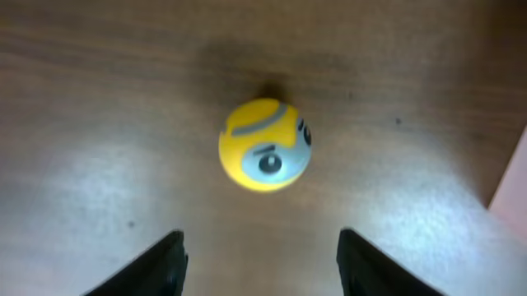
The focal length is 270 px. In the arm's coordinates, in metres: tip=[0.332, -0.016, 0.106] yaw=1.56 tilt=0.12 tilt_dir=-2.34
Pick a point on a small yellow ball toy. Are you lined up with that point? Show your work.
Small yellow ball toy: pixel (266, 134)
Spot straight below the gripper: (272, 171)
Offset right in the picture ≈ -0.004 m
Offset up in the picture ≈ 0.020 m
Picture right, in the arm's axes = (cos(yaw), sin(yaw)) = (cos(1.56), sin(1.56)) = (0.011, 1.000)
Picture up, in the arm's axes = (-sin(yaw), cos(yaw)) = (-1.000, 0.011)
Move = offset right × picture right + offset up × picture up = -0.004 × (0.011, 1.000) + 0.020 × (-1.000, 0.011) = (-0.020, -0.004) m
Goal = tip + move = (0.332, -0.016) + (-0.020, -0.004) = (0.312, -0.020) m
Distance to move = √((-0.020)² + (-0.004)²) = 0.02040 m
Lined up (within 0.02 m)? 0.02040 ≥ 0.02, so no
